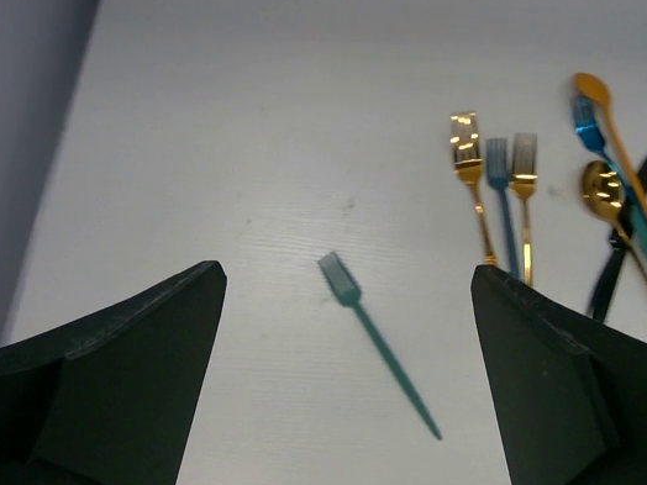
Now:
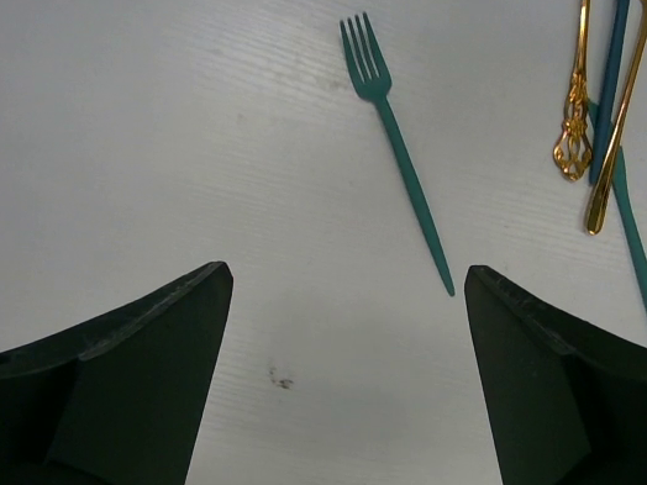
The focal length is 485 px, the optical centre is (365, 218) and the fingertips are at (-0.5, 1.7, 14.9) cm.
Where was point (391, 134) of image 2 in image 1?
[368, 327]
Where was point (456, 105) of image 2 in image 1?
[409, 296]
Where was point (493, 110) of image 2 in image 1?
[436, 293]
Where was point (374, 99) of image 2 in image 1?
[352, 304]
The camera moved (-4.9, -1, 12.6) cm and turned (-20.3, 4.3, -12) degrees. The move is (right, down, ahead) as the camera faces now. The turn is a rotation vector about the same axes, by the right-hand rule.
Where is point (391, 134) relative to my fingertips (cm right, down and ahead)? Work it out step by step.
Match in image 1: (368, 327)
Lens distortion: small
With the camera's turn undone = (368, 327) rotated by (20.3, -4.3, 12) degrees = (327, 149)
Disparity in x = 327 - 391 = -64 px
Pixels from centre = 327 - 365 = -38 px
Depth = (focal length * move right - pixels from centre * move ahead) / disparity = (485 * (-4.9) - (-38) * 12.6) / (-64) = (-2376.5 - (-478.8)) / (-64) = -1897.7 / (-64) = 29.7 cm
Right of the camera = (x - centre x) * depth / focal length = (391 - 365) * 29.7 / 485 = 1.6 cm
Down from the camera = (y - centre y) * depth / focal length = (134 - 218) * 29.7 / 485 = -5.1 cm
From the fingertips = (right, down, depth) - fingertips = (1.6, -5.1, 29.7) - (-0.5, 1.7, 14.9) = (2.1, -6.8, 14.8) cm
Between the fingers? no
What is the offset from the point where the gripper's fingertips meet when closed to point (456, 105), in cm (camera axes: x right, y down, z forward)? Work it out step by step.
Match in image 1: (409, 296)
Lens distortion: small
With the camera's turn undone = (409, 296) rotated by (20.3, -4.3, 12) degrees = (373, 127)
Disparity in x = 373 - 456 = -83 px
Pixels from centre = 373 - 365 = 8 px
Depth = (focal length * move right - pixels from centre * move ahead) / disparity = (485 * (-4.9) - 8 * 12.6) / (-83) = (-2376.5 - 100.8) / (-83) = -2477.3 / (-83) = 29.8 cm
Right of the camera = (x - centre x) * depth / focal length = (456 - 365) * 29.8 / 485 = 5.6 cm
Down from the camera = (y - centre y) * depth / focal length = (105 - 218) * 29.8 / 485 = -6.9 cm
From the fingertips = (right, down, depth) - fingertips = (5.6, -6.9, 29.8) - (-0.5, 1.7, 14.9) = (6.1, -8.6, 14.9) cm
Between the fingers? no
